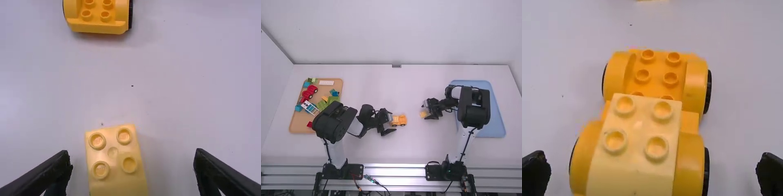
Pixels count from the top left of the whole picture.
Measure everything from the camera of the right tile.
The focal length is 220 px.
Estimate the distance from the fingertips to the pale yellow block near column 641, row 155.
1.6 cm
